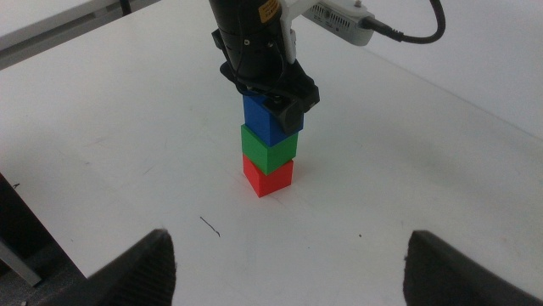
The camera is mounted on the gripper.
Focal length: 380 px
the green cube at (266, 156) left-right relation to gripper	left
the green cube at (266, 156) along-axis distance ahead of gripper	31.1 centimetres
